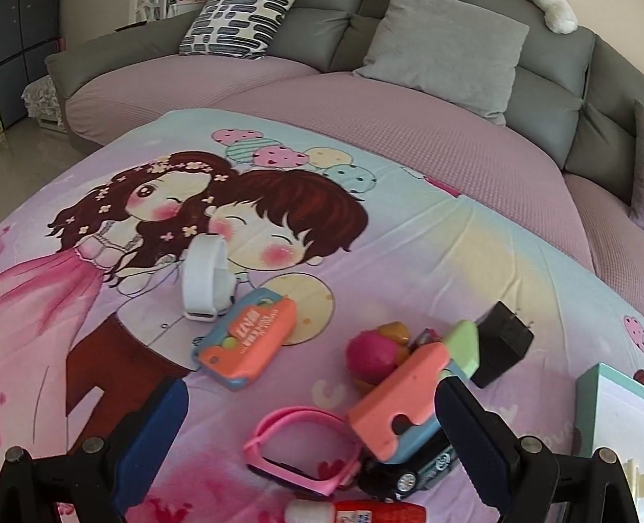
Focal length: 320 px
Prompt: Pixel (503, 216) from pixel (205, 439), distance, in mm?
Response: ~400mm

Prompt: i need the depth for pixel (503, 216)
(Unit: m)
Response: ~0.356m

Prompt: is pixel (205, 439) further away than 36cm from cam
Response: no

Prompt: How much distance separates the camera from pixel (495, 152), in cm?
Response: ~49.8cm

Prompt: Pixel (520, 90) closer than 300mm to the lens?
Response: no

